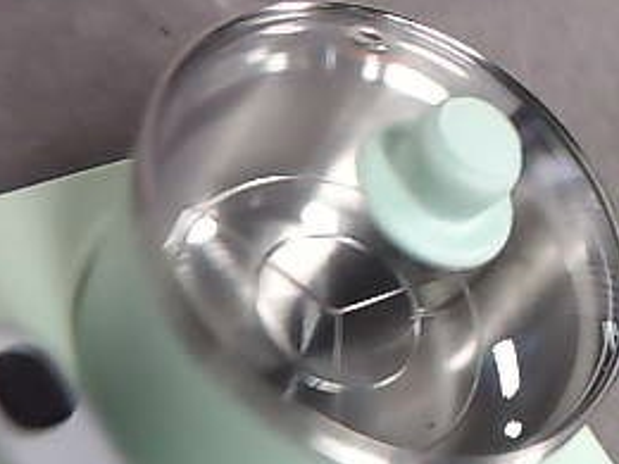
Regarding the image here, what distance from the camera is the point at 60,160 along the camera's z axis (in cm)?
46.6

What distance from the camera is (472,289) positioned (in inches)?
13.25

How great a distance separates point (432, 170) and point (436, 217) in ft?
0.045

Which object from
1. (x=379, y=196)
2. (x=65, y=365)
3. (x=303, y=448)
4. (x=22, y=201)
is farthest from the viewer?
(x=22, y=201)

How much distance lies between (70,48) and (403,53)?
190 millimetres

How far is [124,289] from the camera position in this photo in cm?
30.8

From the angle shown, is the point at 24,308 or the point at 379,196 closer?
the point at 379,196

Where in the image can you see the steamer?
(351, 305)

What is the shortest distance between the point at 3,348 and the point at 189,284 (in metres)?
0.046

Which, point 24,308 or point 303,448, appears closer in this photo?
point 303,448

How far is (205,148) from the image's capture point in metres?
0.327

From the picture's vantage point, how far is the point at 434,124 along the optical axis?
0.956ft

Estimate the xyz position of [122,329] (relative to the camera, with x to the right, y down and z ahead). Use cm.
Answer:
(-5.2, 2.8, 31.6)

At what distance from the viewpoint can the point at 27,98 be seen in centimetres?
47.6

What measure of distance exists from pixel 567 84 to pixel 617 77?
0.042 meters

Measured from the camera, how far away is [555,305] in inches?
13.62

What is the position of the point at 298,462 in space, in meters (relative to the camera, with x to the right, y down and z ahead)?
(-0.003, 0.060, 0.281)

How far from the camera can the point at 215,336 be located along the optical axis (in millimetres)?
278
